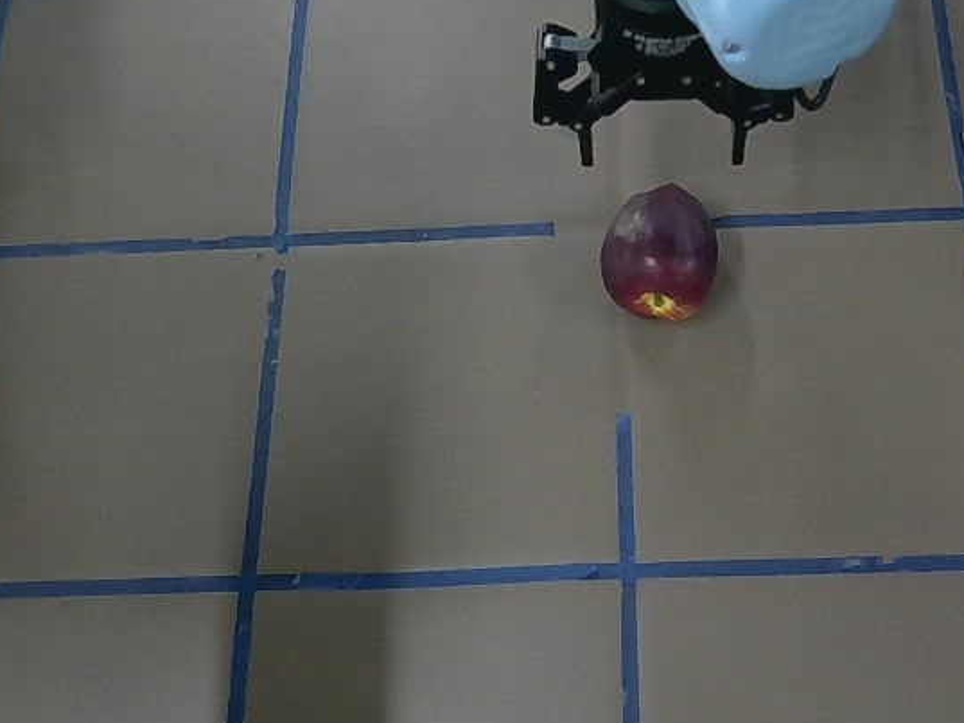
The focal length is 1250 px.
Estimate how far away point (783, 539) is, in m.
0.791
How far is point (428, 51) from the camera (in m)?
0.951
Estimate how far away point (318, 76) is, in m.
0.948
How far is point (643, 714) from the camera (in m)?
0.749
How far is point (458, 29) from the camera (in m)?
0.957
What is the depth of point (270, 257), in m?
0.895
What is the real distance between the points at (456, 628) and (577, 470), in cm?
12.3
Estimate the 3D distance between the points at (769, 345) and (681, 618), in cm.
18.8
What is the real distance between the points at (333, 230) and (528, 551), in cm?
27.2
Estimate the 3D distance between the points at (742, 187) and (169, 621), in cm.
47.7
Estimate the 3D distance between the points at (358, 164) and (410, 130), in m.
0.047
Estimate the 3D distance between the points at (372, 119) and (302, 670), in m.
0.393
